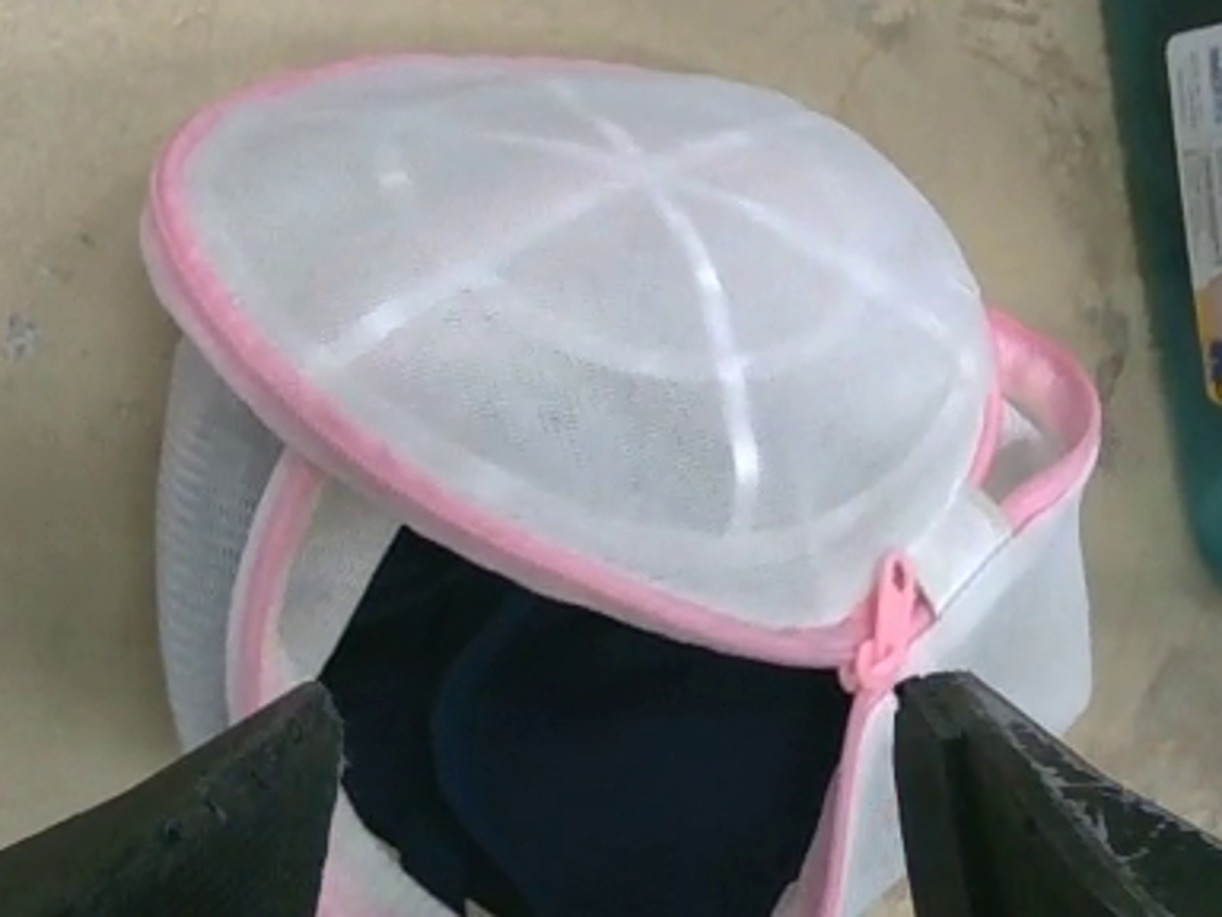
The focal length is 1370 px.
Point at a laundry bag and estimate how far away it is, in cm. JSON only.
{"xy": [628, 450], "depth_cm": 20.8}
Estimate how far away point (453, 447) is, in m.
0.194
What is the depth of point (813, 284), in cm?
24.0
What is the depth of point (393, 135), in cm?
22.4
